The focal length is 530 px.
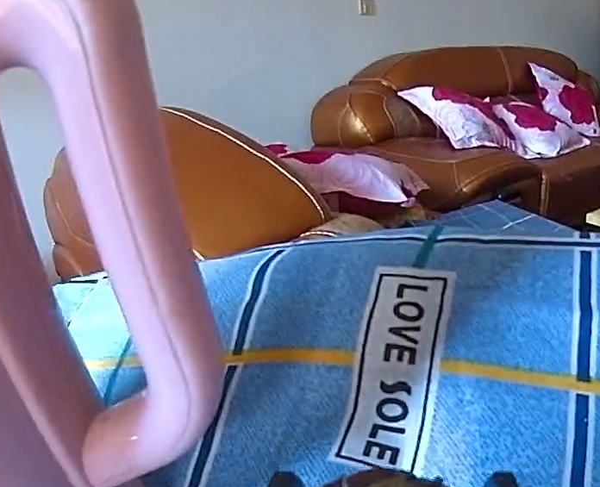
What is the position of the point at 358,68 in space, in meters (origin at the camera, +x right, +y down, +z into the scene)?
(0.256, -0.874, 2.510)

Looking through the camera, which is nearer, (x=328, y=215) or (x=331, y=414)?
(x=331, y=414)

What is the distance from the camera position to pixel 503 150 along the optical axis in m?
1.93

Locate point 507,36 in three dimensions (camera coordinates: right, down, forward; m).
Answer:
(1.219, -1.361, 2.974)

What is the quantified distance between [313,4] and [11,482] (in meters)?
2.47

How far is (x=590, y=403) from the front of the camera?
177 mm

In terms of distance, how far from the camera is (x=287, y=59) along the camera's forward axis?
230.8 centimetres

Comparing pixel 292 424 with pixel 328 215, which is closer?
pixel 292 424

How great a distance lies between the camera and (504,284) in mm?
220

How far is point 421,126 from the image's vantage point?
2161 millimetres

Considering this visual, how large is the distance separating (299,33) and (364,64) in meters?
0.39

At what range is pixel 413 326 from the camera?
22.1 cm

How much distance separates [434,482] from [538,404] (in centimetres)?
10.6

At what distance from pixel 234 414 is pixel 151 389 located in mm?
83

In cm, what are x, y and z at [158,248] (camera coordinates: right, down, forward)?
(-3.6, 0.0, 13.1)

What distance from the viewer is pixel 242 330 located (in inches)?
9.89

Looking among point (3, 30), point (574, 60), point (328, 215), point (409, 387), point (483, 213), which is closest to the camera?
point (3, 30)

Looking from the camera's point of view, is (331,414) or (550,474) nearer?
(550,474)

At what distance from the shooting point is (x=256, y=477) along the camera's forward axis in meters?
0.19

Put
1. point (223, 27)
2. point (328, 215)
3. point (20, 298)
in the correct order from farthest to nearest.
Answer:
point (223, 27)
point (328, 215)
point (20, 298)

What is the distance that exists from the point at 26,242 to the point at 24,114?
76.66 inches

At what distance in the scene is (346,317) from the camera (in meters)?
0.23
